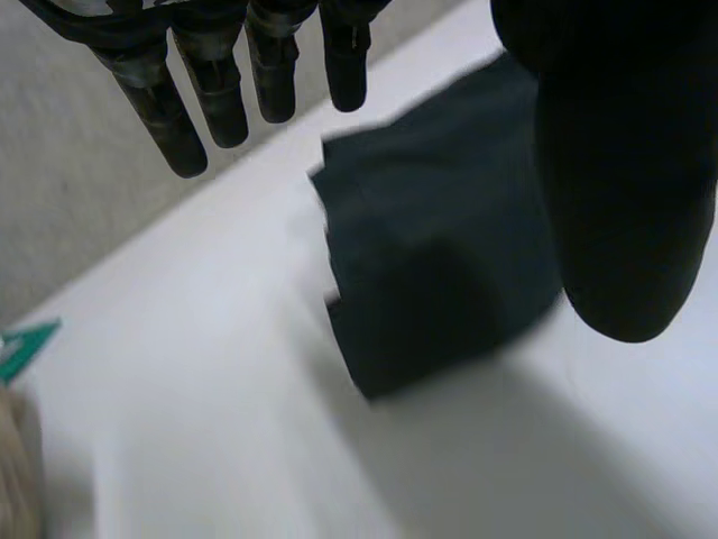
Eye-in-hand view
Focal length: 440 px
Farther one, point (242,149) or point (143,340)? point (242,149)
Which is at less depth: point (116,372) or point (95,344)? point (116,372)
How much more remote from the camera is point (180,227) than point (265,233) in cm? Number only. 13.0
How far away does point (160,349) sit from the point where this was shot in cm? Number only. 36.1
What is the distance between point (160,349) and point (265,233), measured point to point in cm? Number only. 14.1
